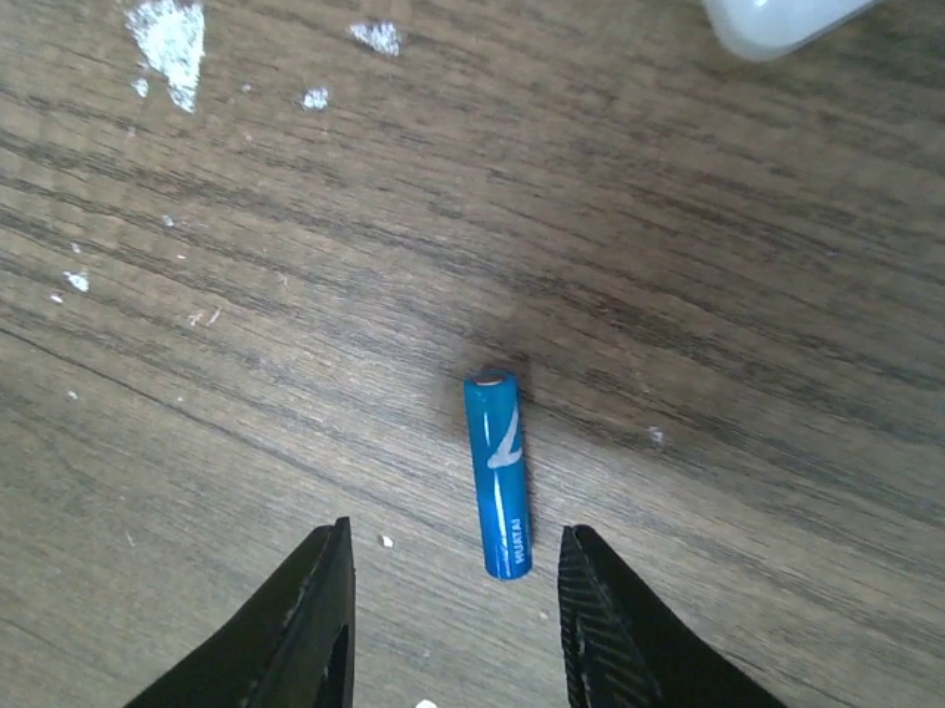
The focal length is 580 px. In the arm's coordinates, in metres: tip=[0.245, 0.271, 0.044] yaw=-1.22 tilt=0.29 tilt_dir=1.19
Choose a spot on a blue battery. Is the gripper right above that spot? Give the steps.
Blue battery: at (490, 391)
Going straight down, the gripper lands at: (500, 502)
Error right in the picture ≈ -0.002 m
Error up in the picture ≈ 0.023 m
Picture right, in the arm's axes = (cos(yaw), sin(yaw)) = (cos(-1.22), sin(-1.22)) = (0.344, -0.939)
Picture up, in the arm's axes = (-sin(yaw), cos(yaw)) = (0.939, 0.344)
Move = error right × picture right + error up × picture up = -0.002 × (0.344, -0.939) + 0.023 × (0.939, 0.344) = (0.021, 0.010) m
Target = tip + move = (0.245, 0.271) + (0.021, 0.010) = (0.266, 0.281) m
Length of the move = √(0.021² + 0.010²) = 0.023 m
Lined up (within 0.02 m)? 0.023 ≥ 0.02, so no
